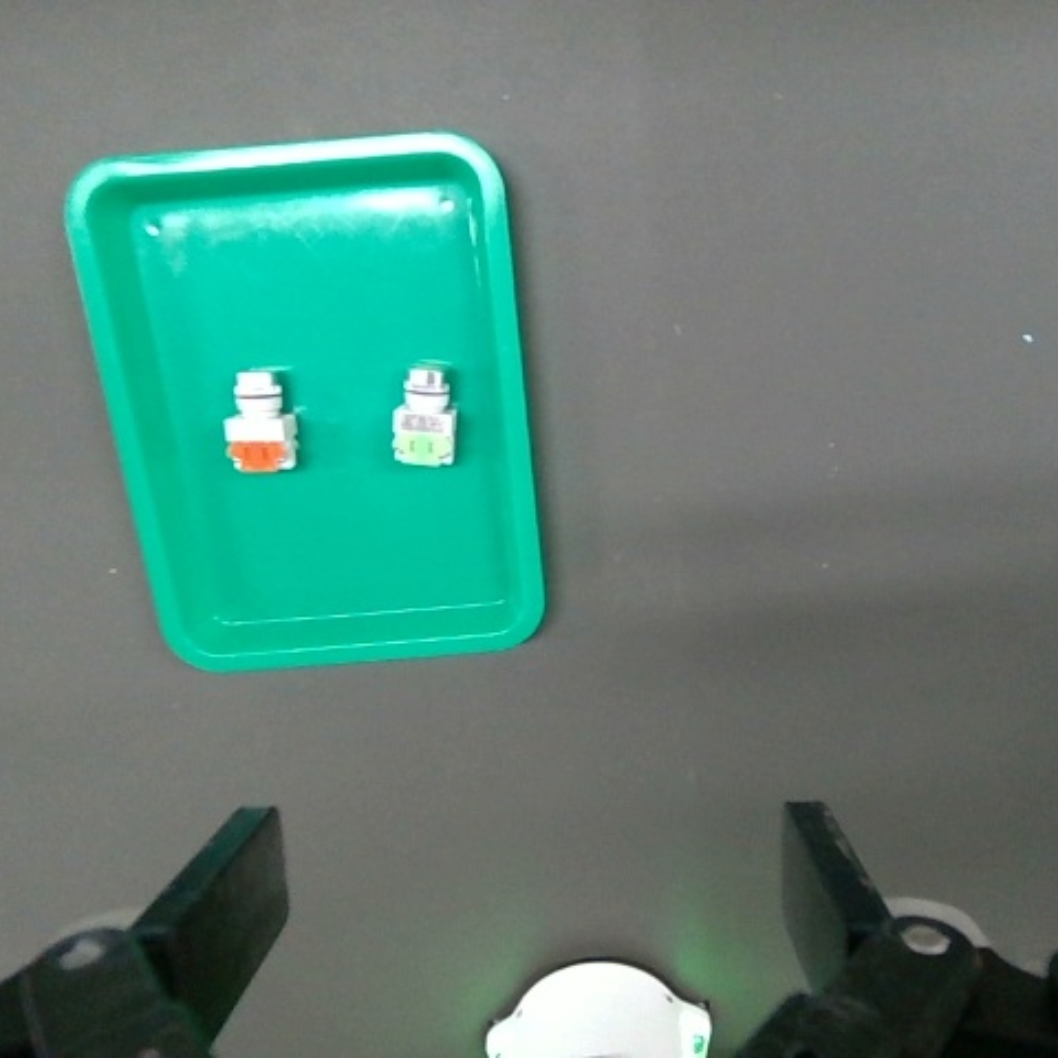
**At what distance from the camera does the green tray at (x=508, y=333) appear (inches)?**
21.0 inches

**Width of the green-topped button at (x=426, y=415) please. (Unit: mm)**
41 millimetres

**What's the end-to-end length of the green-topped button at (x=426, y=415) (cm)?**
6.3 centimetres

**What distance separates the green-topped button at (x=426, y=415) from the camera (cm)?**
54.3 centimetres

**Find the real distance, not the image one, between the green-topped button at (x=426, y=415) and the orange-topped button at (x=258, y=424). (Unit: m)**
0.107 metres

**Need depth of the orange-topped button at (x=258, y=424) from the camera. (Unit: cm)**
54.3 centimetres

